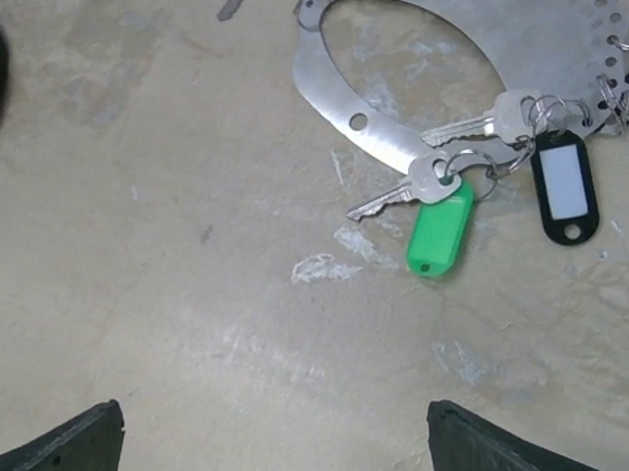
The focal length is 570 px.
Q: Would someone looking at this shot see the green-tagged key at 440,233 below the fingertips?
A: No.
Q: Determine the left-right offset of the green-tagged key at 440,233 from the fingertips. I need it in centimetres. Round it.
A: 7 centimetres right, roughly.
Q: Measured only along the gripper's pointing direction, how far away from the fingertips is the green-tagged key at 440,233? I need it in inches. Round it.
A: 4 inches ahead.
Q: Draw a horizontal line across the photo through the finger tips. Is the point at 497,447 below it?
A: Yes.
